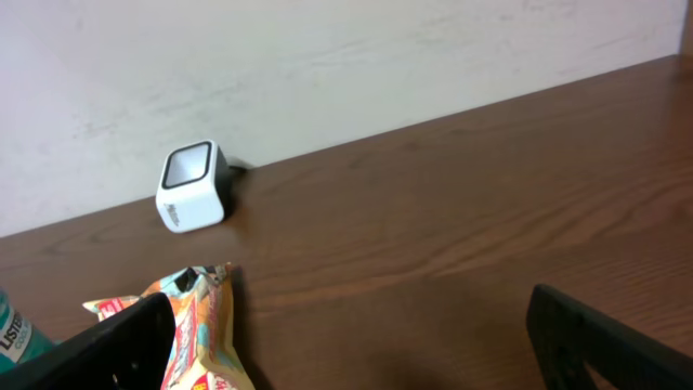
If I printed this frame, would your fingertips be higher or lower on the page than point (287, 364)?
higher
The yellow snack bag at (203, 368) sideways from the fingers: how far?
left: 0.091 m
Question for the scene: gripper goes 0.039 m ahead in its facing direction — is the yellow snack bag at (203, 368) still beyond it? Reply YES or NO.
YES
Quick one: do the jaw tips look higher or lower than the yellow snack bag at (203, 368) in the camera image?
higher
